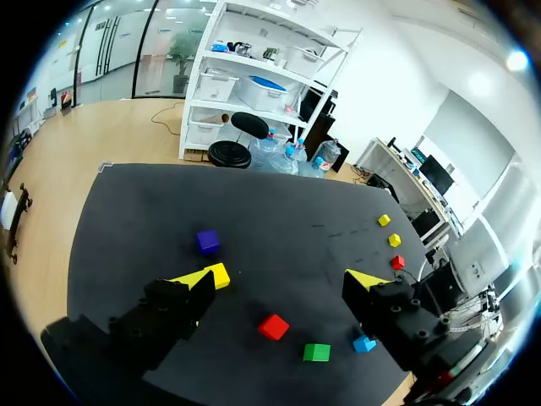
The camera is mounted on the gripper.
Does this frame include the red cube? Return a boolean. True
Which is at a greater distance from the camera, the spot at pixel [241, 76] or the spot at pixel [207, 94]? The spot at pixel [241, 76] sits farther back.
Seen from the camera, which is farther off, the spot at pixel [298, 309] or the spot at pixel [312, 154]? Farther: the spot at pixel [312, 154]
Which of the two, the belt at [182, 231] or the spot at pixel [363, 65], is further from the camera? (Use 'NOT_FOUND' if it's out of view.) NOT_FOUND
